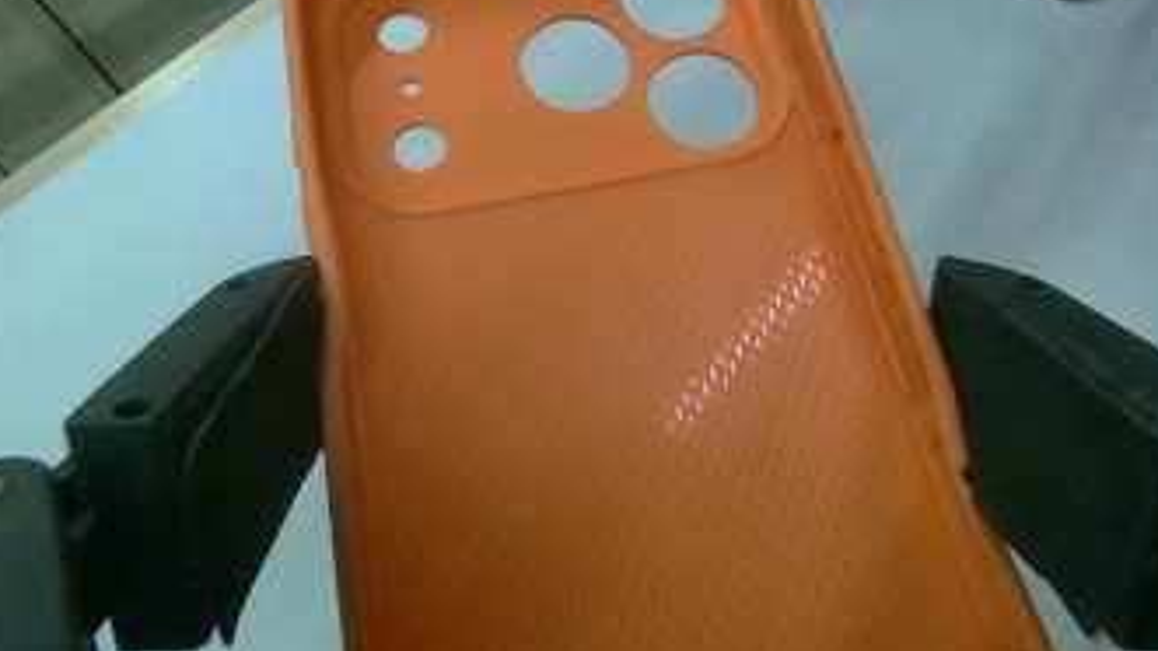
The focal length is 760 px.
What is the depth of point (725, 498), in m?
0.088
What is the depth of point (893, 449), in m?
0.089
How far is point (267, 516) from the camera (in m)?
0.075
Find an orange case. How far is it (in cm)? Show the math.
Location: (638, 418)
Opposite edges: (330, 318), (905, 262)
Apparent span = sqrt((905 - 330)^2 + (318 - 262)^2) = 578 px
Real span ≈ 6.8 cm
Depth = focal length * real span / apparent span = 760 * 6.8 / 578 = 8.9 cm
